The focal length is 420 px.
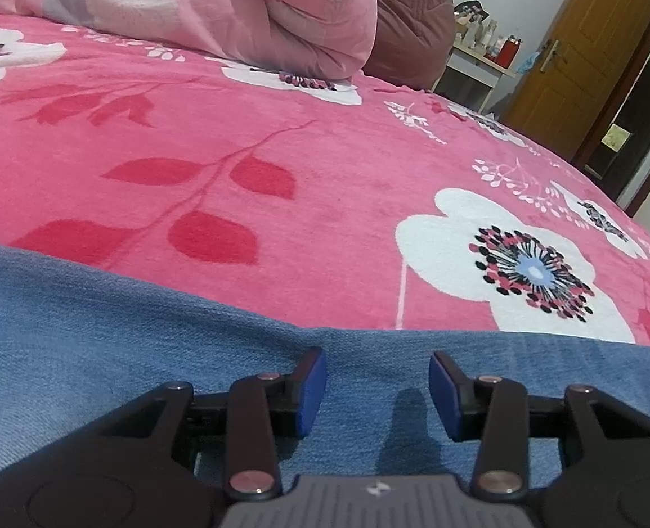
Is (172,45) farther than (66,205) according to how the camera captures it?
Yes

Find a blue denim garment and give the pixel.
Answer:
[92,327]

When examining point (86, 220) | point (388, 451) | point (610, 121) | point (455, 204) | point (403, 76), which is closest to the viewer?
point (388, 451)

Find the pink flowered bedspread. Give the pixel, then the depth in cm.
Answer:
(261,130), 34.5 cm

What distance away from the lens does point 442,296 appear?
0.822 feet

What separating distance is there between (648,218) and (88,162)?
2163 mm

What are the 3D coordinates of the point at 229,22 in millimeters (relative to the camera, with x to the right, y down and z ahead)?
(-135, -319, 483)

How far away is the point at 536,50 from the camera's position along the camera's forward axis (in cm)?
179.5

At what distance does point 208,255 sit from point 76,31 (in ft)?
1.456

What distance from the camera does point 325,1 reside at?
1.546 feet

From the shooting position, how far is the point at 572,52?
5.767 ft

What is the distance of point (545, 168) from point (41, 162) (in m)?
0.865

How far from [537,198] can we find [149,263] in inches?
19.56

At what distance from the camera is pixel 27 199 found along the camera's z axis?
0.573 ft

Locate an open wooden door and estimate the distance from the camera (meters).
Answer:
(587, 46), 1.754 meters

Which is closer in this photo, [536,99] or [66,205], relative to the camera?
[66,205]

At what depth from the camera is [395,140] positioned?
0.462 meters

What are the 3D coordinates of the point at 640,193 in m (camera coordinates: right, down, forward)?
(1.585, -0.365, 1.666)

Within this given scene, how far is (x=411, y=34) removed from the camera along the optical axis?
82.1 cm

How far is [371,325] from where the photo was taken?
0.674ft
